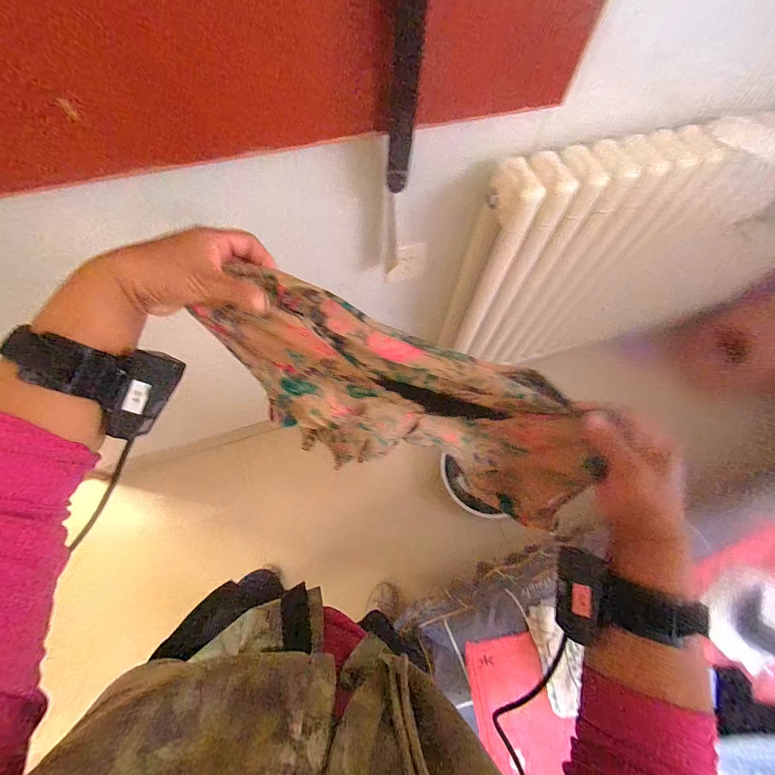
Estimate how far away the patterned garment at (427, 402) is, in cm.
40.3
